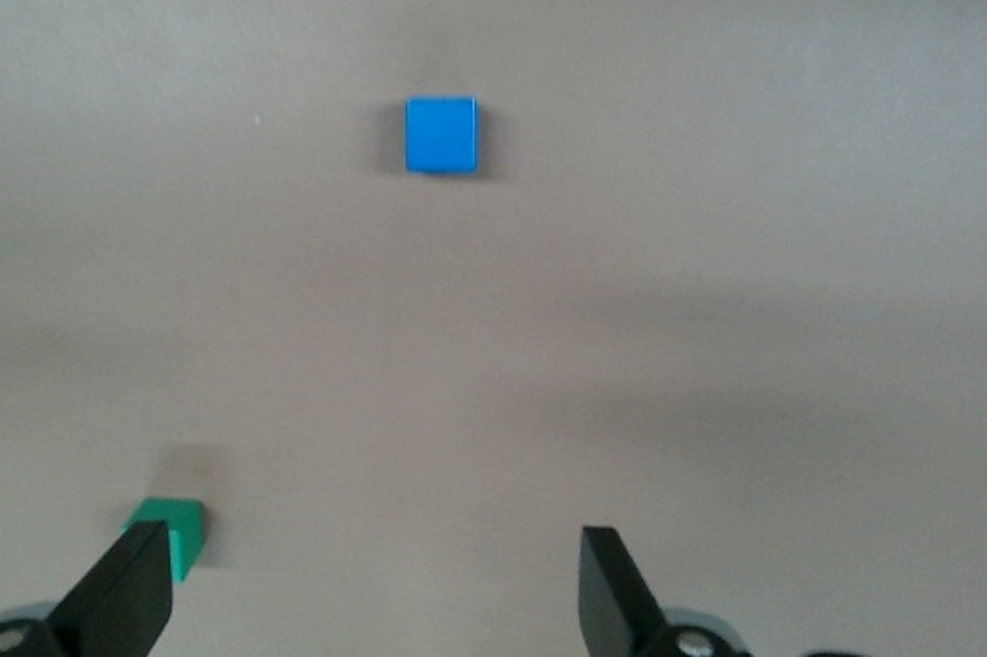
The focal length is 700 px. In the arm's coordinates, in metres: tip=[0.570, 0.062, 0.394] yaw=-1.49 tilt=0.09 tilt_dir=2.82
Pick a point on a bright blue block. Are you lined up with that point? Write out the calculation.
Bright blue block: pixel (442, 123)
Where the gripper would land: (426, 266)
Offset right in the picture: about 0.014 m
Offset up in the picture: about 0.108 m
Picture right, in the arm's axes = (cos(yaw), sin(yaw)) = (cos(-1.49), sin(-1.49)) = (0.081, -0.997)
Picture up, in the arm's axes = (-sin(yaw), cos(yaw)) = (0.997, 0.081)
Move = offset right * picture right + offset up * picture up = 0.014 * (0.081, -0.997) + 0.108 * (0.997, 0.081) = (0.109, -0.005) m
Target = tip + move = (0.570, 0.062) + (0.109, -0.005) = (0.679, 0.057) m
Distance to move = sqrt(0.109^2 + (-0.005)^2) = 0.109 m
Lined up (within 0.02 m)? 0.109 >= 0.02, so no
